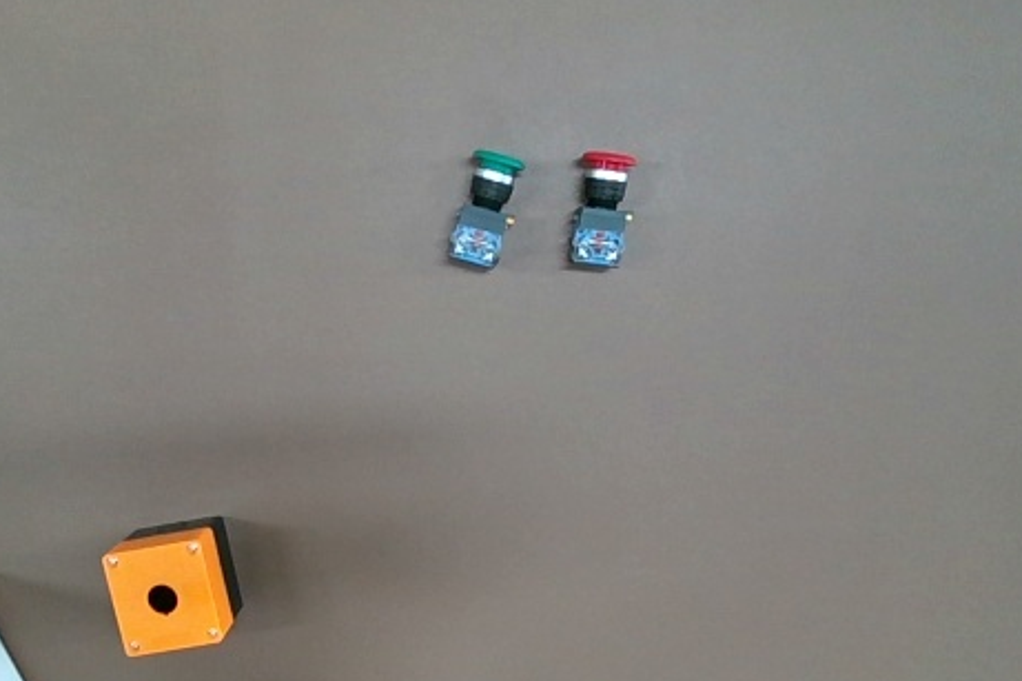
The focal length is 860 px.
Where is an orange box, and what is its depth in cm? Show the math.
Location: (171, 580)
Edges: (113, 601), (234, 574)
Size in the image = √((234 − 113)² + (601 − 574)²) = 124 px
Physical size ≈ 8.6 cm
Depth = focal length × physical size ÷ size in the image = 860 × 8.6 ÷ 124 = 59.6 cm
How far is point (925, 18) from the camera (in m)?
0.604
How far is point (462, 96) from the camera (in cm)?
61.5
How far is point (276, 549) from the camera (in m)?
0.670
